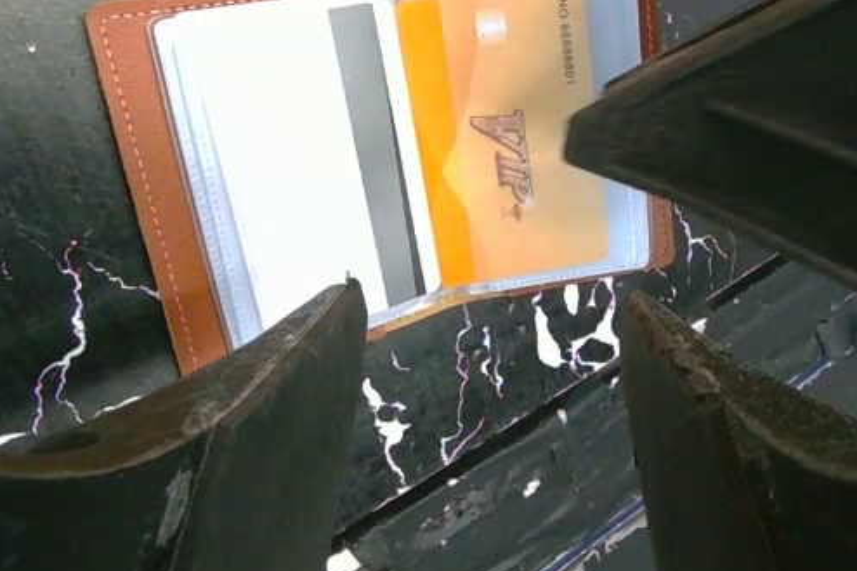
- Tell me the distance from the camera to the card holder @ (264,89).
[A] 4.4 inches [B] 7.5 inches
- [B] 7.5 inches
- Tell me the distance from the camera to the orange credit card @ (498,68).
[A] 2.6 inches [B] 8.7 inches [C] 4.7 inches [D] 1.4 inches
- [B] 8.7 inches
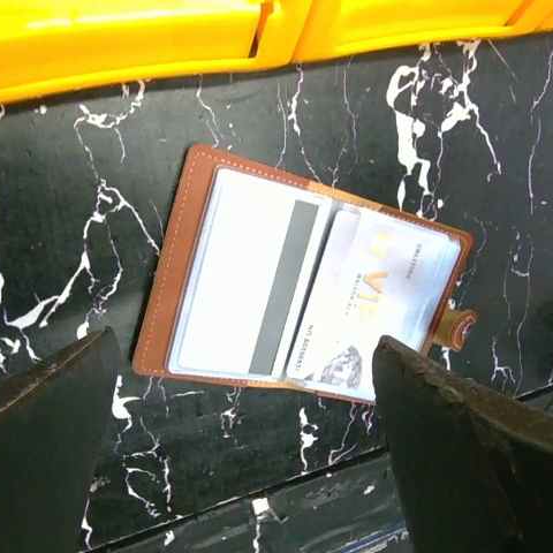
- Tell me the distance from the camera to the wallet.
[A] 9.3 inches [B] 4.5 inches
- [A] 9.3 inches
